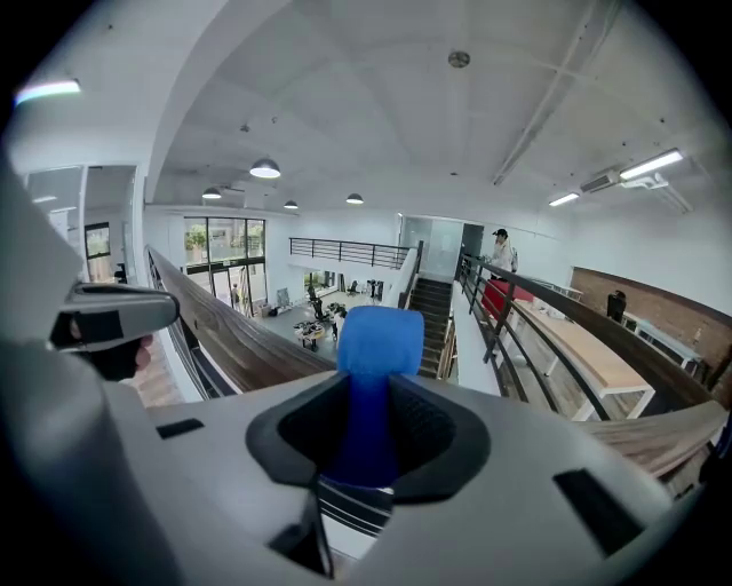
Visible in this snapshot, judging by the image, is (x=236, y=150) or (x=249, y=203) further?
(x=249, y=203)

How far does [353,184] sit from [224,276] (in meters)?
6.283

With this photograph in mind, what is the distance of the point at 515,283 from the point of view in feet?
3.860

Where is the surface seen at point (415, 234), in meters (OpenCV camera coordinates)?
(2.130, -2.359, 7.373)

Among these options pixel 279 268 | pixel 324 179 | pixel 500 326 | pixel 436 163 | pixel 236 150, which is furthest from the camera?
pixel 279 268

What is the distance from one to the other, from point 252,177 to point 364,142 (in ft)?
13.580

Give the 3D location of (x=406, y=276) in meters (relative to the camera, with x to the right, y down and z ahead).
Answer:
(1.063, -0.291, 4.672)

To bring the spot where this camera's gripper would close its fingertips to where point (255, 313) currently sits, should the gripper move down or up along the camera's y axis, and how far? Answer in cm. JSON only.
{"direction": "down", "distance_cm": 117.9}

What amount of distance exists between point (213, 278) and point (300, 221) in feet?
15.207

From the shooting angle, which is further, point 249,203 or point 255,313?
point 255,313

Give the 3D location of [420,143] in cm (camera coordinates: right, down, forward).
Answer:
(127.2, -348.2, 339.8)

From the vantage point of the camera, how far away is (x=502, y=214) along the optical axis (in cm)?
438.6

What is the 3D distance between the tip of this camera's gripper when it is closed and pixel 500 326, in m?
1.772

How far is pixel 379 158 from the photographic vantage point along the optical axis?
4437 millimetres

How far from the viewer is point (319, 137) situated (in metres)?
3.360

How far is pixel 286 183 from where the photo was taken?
588.7 cm

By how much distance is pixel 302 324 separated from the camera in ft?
18.496

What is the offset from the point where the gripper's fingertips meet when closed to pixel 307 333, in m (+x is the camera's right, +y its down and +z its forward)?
(-1.933, 1.436, 5.135)

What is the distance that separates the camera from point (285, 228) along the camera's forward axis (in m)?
7.774

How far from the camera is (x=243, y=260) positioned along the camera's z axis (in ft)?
21.050

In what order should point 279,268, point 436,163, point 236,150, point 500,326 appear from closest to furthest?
point 500,326
point 236,150
point 436,163
point 279,268

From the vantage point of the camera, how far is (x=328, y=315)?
24.674 ft

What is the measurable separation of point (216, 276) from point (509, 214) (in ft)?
34.735

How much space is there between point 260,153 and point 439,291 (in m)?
6.697

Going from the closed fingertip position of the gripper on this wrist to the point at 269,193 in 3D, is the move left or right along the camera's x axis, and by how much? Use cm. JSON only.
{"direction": "left", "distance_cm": 335.1}

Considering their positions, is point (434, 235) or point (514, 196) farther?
point (434, 235)

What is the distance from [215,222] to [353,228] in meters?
5.549
